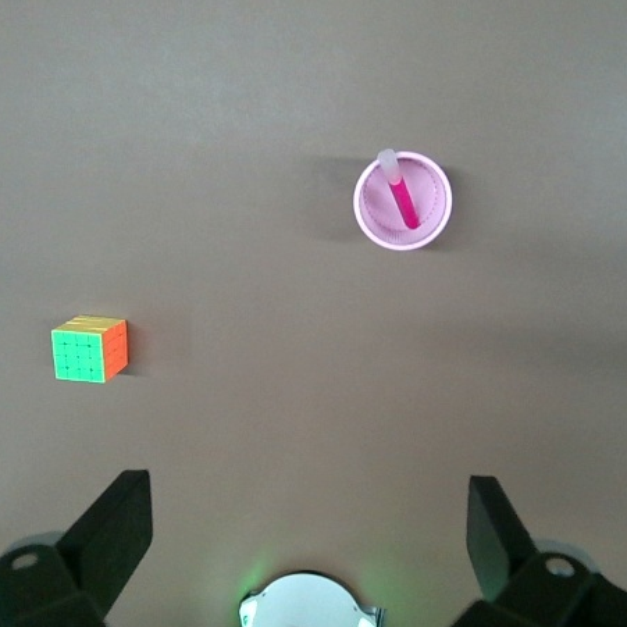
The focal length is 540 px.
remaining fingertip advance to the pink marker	0.328 m
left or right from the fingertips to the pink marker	right
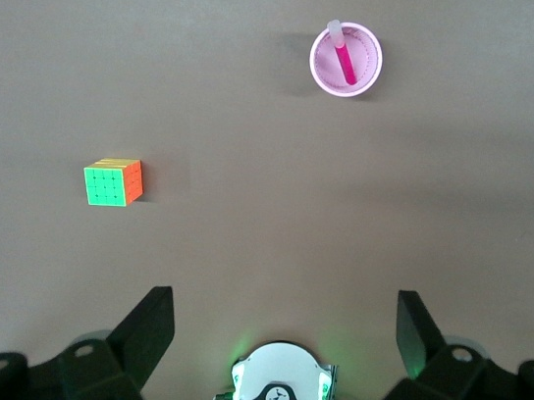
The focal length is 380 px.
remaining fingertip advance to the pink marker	0.310 m
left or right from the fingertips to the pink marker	right
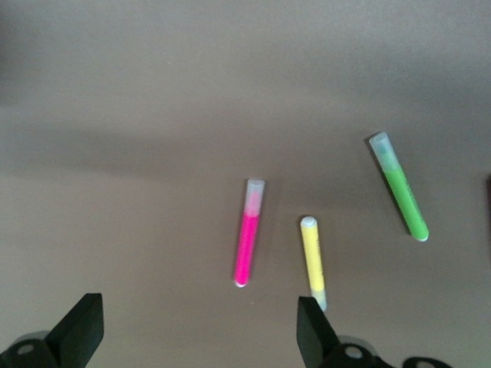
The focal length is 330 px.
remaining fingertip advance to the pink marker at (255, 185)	0.158 m
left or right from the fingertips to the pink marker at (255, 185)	right
